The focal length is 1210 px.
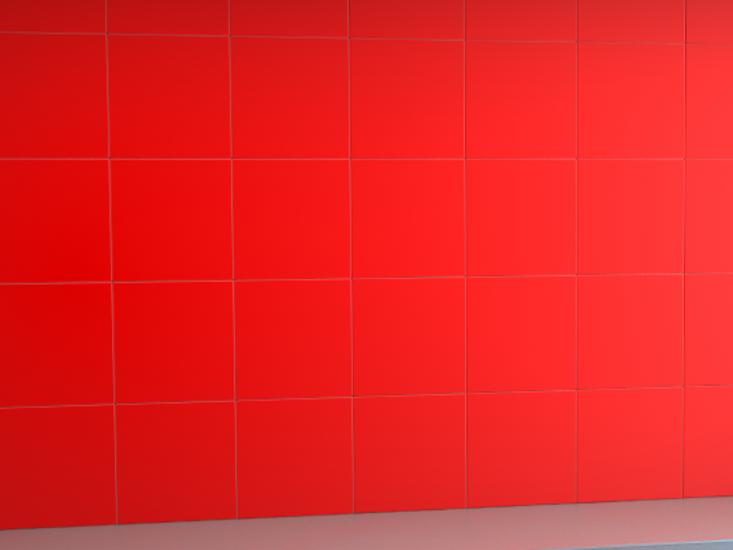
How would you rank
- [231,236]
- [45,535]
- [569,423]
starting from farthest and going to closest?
[569,423]
[231,236]
[45,535]

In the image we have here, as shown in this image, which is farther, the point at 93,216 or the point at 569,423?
the point at 569,423

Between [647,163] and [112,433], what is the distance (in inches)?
102

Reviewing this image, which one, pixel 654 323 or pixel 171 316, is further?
pixel 654 323

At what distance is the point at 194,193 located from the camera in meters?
4.96

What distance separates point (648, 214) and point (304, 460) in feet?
6.08

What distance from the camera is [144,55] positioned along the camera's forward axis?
491cm

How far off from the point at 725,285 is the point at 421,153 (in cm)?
150

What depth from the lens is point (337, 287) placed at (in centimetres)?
511

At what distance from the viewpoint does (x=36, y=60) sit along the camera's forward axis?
15.8 ft

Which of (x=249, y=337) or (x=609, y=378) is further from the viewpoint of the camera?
(x=609, y=378)

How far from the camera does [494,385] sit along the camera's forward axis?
5274 mm

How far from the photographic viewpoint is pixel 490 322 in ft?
17.3

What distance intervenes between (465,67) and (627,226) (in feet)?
3.26

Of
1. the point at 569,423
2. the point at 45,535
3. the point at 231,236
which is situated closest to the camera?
the point at 45,535

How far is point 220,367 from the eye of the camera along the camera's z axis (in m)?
4.99

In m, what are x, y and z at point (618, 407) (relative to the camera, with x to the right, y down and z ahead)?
(1.10, 0.58, 5.41)

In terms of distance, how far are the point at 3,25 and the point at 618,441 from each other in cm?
314

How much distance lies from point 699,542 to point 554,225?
148cm

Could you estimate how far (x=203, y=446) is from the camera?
4970 millimetres

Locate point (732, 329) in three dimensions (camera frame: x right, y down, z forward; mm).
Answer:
(1619, 245, 5536)

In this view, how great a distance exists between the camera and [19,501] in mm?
4793

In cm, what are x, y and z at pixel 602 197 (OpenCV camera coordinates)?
(102, -33, 539)
